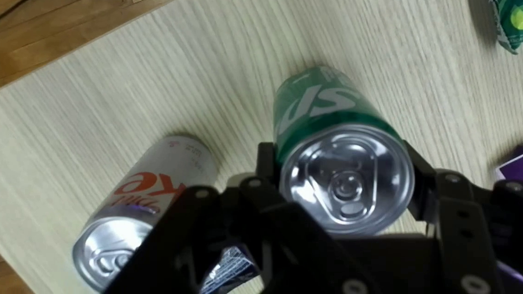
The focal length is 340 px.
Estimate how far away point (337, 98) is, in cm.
16.2
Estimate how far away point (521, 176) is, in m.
0.237
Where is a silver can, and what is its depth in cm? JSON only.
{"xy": [165, 170], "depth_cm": 20.1}
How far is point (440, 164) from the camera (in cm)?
25.8
